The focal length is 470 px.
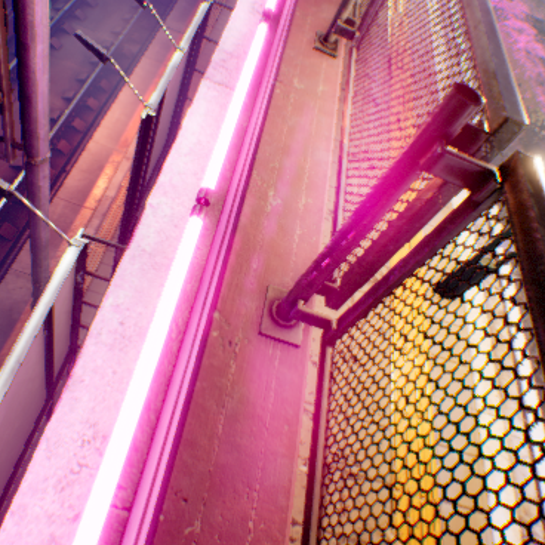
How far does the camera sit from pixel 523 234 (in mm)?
1114

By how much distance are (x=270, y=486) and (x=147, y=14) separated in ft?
62.2

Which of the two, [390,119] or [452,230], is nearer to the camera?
[452,230]

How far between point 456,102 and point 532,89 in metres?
7.91

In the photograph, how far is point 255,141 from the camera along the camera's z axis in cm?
285

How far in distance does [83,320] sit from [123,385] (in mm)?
7098

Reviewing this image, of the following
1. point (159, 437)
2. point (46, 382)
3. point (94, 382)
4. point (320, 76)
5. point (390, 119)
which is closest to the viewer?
point (159, 437)

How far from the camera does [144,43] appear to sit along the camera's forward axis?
52.7 ft

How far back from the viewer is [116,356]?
2.64m

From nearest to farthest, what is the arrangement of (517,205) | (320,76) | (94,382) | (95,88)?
(517,205)
(94,382)
(320,76)
(95,88)

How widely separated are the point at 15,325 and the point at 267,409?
8113 mm

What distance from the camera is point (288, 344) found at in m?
2.16

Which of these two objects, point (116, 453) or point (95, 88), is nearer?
point (116, 453)

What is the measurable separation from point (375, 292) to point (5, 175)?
12.2 meters

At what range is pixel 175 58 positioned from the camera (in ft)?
16.7

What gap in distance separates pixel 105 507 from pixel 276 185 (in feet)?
5.69

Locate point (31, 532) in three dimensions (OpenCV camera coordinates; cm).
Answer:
(-106, 113, 213)

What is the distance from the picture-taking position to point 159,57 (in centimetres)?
1395

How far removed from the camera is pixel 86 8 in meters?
15.8

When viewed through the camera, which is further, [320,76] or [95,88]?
[95,88]

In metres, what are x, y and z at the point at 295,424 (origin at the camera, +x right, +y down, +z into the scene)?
(0.09, 0.61, 1.99)

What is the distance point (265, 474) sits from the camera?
185 centimetres

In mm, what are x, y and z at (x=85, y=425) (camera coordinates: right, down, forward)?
(-949, 761, 2409)
